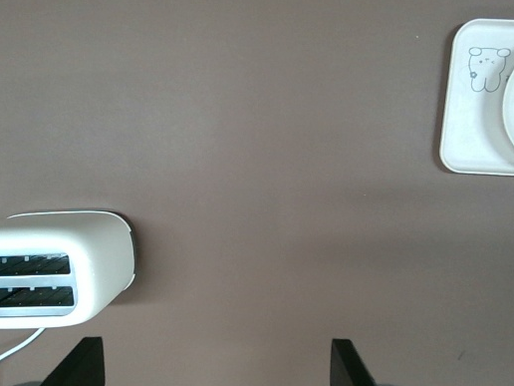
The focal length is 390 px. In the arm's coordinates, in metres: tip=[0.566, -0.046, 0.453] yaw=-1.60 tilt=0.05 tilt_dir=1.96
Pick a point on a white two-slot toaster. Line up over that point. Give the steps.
White two-slot toaster: pixel (34, 272)
Where the gripper would land: (248, 223)
Gap right in the image ≈ -0.278 m
Gap up in the image ≈ -0.044 m
Image right, in the arm's axes = (cos(yaw), sin(yaw)) = (cos(-1.60), sin(-1.60)) = (-0.029, -1.000)
Image up, in the arm's axes = (-sin(yaw), cos(yaw)) = (1.000, -0.029)
Move = gap right × image right + gap up × image up = -0.278 × (-0.029, -1.000) + (-0.044) × (1.000, -0.029) = (-0.036, 0.279) m
Goal = tip + move = (0.566, -0.046) + (-0.036, 0.279) = (0.530, 0.233) m
Length of the move = √((-0.036)² + 0.279²) = 0.281 m
Lined up before moving (within 0.02 m)? 0.281 ≥ 0.02, so no
